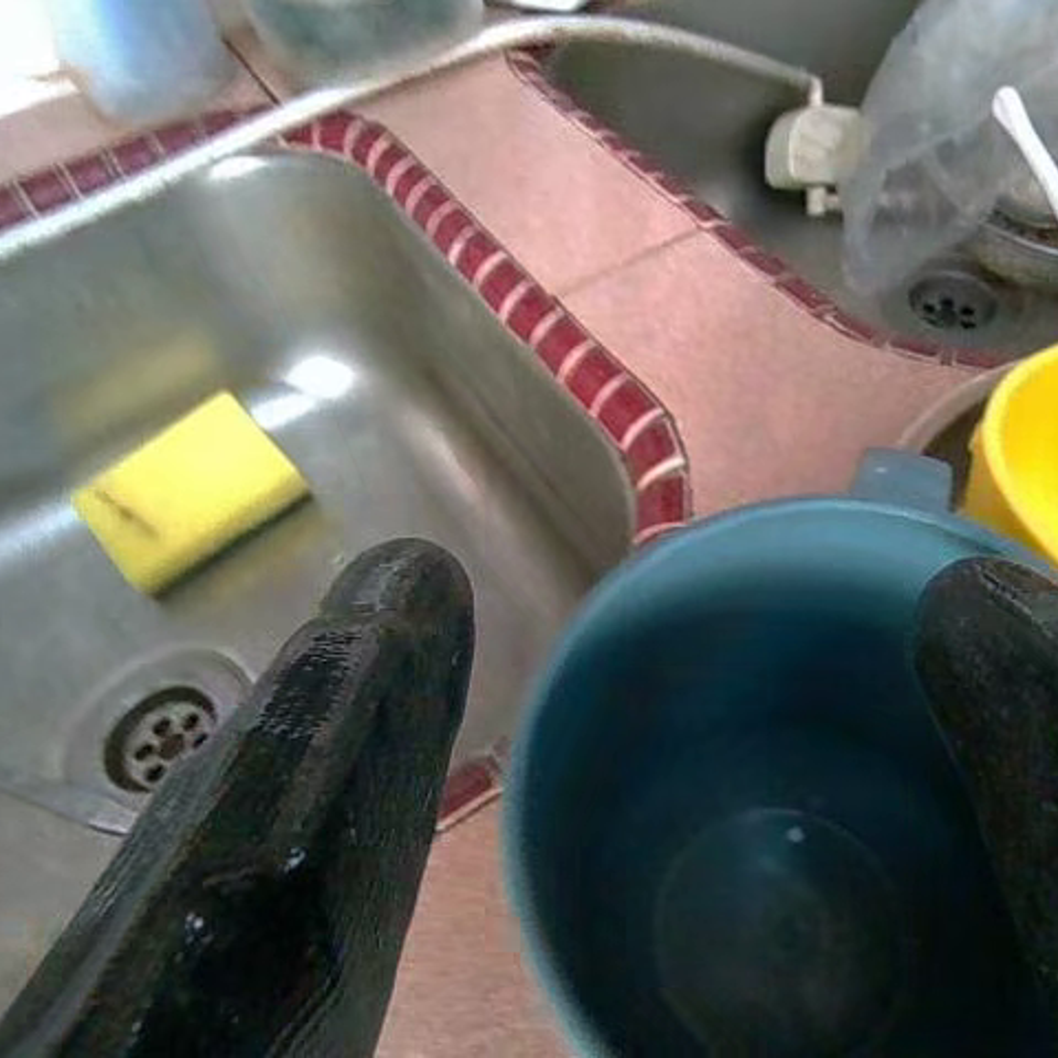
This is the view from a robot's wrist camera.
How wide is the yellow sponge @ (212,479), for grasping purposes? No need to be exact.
around 9 centimetres
